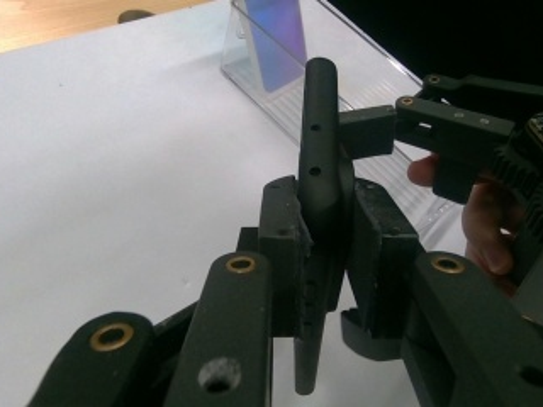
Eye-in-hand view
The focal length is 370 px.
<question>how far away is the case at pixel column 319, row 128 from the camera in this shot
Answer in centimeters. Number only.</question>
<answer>11.6</answer>
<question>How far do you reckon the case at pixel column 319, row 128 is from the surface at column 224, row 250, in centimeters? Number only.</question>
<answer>17.7</answer>
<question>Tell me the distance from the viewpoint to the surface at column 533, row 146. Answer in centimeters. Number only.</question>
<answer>13.6</answer>
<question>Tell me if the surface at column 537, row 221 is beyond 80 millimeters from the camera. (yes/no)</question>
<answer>Yes.</answer>
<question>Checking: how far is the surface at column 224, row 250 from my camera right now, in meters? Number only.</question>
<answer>0.276</answer>
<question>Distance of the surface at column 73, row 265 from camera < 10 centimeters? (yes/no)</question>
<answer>No.</answer>
